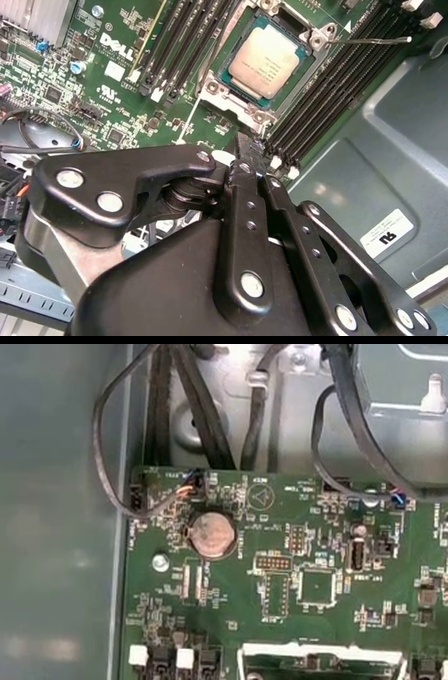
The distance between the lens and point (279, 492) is 24.7 cm.
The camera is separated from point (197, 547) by 24.4 cm.
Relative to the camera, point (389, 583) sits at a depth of 23.6 cm.
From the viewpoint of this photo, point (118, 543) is 24.9 cm away.
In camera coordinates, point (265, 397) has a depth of 26.7 cm.
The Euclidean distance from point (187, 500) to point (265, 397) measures 6.4 cm.
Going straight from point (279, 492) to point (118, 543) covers 7.6 cm.
